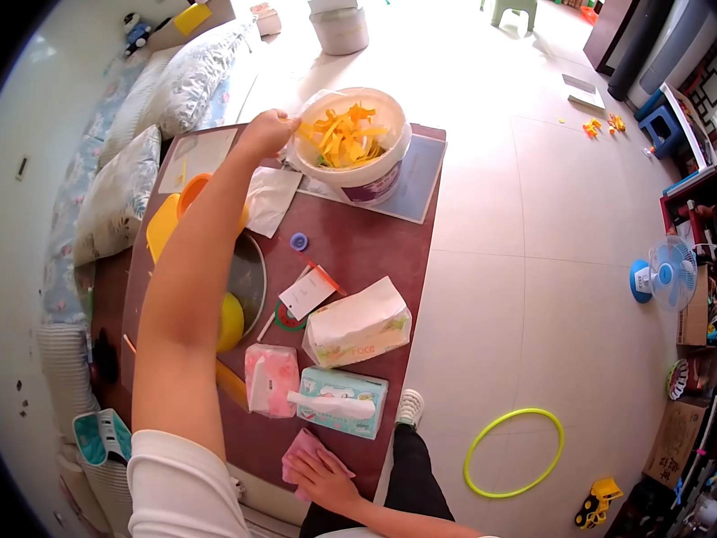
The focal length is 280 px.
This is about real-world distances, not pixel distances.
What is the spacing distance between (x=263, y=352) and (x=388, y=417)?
23.8 cm

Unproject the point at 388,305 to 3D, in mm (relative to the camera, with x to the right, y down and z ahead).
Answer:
(42, 51, 382)

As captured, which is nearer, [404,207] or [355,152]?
[355,152]

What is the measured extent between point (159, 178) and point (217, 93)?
0.850 meters

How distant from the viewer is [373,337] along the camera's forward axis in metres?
0.400

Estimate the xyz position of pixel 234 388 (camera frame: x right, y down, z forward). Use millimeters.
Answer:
(-254, 238, 482)

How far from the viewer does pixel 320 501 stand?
35.2 centimetres

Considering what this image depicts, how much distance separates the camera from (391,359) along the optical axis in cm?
42.6

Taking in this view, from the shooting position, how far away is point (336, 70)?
4.041 ft

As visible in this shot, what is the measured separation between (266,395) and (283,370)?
0.057 metres

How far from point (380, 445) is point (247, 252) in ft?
1.429

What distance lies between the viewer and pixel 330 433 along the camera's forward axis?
0.428 metres

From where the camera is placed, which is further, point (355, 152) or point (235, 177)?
point (355, 152)

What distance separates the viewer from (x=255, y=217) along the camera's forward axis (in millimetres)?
513

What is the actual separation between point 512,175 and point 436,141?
34.90 inches

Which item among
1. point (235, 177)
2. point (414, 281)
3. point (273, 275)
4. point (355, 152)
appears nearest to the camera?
point (235, 177)

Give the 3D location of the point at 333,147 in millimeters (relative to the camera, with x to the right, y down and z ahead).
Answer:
(-36, -165, 350)

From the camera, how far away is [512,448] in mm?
932

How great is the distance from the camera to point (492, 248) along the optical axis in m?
1.086

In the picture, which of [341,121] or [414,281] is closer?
[341,121]

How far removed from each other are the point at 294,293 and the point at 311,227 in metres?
0.128

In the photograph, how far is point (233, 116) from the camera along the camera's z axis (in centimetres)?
133.6

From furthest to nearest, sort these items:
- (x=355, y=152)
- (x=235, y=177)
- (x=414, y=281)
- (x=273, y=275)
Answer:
1. (x=273, y=275)
2. (x=414, y=281)
3. (x=355, y=152)
4. (x=235, y=177)
